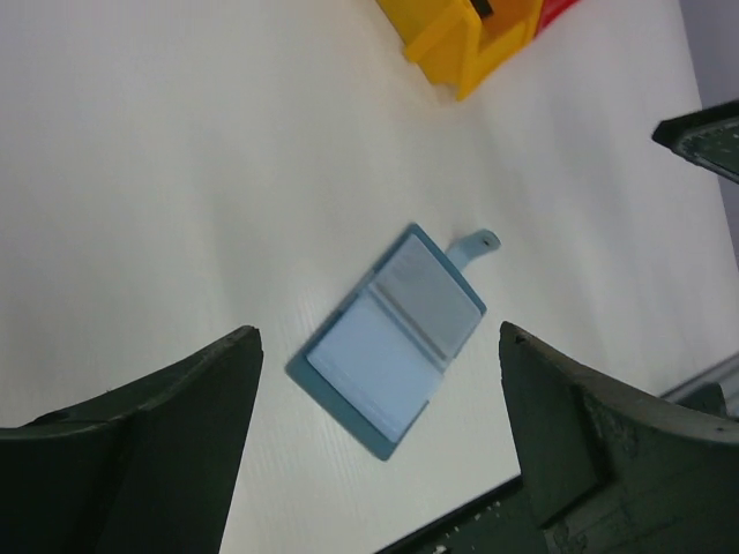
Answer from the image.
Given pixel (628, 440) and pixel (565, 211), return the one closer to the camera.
pixel (628, 440)
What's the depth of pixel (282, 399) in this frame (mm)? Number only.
303
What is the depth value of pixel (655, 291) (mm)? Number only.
536
